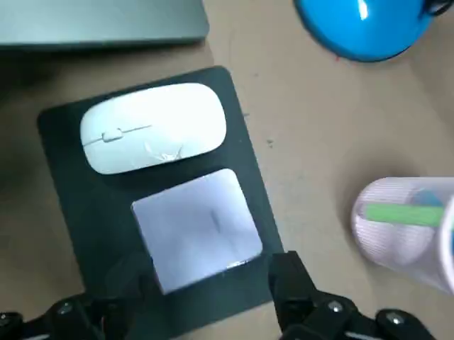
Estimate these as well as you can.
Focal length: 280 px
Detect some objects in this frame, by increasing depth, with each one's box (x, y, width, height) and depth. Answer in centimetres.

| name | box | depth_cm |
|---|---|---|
| gray laptop | [0, 0, 209, 48] | 16.4 |
| white mesh pen holder | [352, 177, 102, 117] | 17.4 |
| white computer mouse | [80, 83, 146, 91] | 20.3 |
| gray laptop | [132, 169, 130, 125] | 21.8 |
| black mouse pad | [38, 67, 244, 272] | 22.1 |
| blue round lamp base | [295, 0, 138, 62] | 24.6 |

